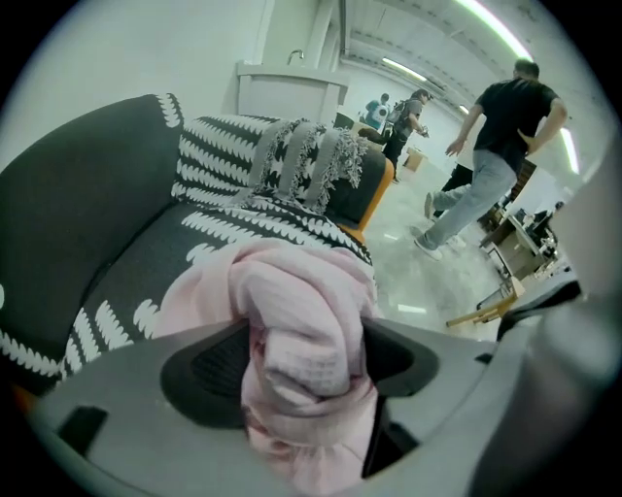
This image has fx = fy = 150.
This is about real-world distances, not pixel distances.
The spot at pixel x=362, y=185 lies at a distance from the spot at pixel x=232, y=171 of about 31.0 cm.
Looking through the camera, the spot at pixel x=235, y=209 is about 28.9 cm away.
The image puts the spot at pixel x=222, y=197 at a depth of 31.4 cm.
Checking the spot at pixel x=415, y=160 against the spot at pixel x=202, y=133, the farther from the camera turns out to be the spot at pixel x=415, y=160.
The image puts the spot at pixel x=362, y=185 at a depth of 30.7 cm.
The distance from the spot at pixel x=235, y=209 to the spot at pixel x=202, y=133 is 22.9 cm.
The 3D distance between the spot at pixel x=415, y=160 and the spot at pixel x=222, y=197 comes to 491.9 cm.
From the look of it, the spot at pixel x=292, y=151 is 27.2 cm from the camera.
